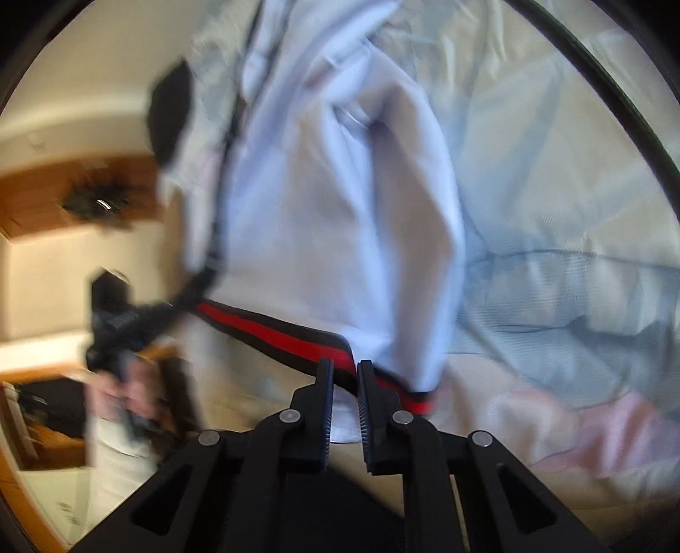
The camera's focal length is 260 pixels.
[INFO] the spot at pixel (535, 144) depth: 9 cm
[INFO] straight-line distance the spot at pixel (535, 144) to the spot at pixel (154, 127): 76 cm
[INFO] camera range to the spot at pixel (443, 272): 12 cm
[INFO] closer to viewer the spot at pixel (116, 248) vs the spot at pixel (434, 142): The spot at pixel (434, 142)
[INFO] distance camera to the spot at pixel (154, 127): 44 cm
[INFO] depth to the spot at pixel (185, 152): 41 cm
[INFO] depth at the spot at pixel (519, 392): 11 cm
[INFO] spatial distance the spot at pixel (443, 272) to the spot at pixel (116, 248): 198 cm
